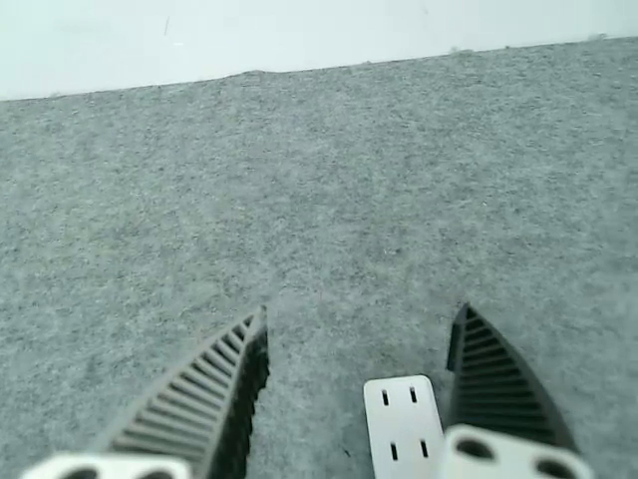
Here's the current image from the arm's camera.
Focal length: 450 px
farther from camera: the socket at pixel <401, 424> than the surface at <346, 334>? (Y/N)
N
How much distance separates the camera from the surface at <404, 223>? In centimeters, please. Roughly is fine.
26 cm
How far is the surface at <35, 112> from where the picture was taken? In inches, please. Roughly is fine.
15 in
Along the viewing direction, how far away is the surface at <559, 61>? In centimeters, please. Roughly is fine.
35 cm
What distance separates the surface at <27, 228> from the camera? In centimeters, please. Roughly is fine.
30 cm
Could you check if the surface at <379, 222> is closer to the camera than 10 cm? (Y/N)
N
